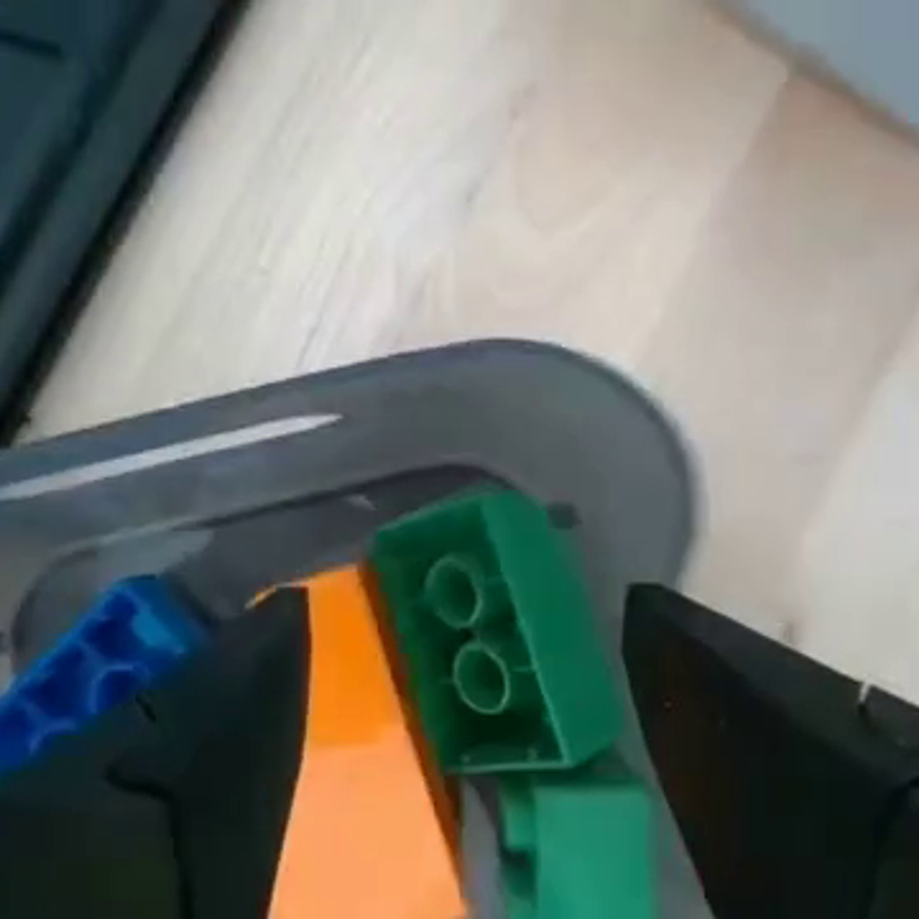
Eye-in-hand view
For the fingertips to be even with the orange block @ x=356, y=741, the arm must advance 1 centimeter.
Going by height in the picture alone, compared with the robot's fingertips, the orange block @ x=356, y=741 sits lower.
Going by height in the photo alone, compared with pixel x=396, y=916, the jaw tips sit higher.
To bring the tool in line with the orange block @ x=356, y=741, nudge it left.
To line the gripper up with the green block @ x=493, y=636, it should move 1 centimeter right and 1 centimeter down.
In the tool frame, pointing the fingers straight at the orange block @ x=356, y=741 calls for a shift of 1.5 cm left and 2.9 cm down.
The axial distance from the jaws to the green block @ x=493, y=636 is 1 centimeter.
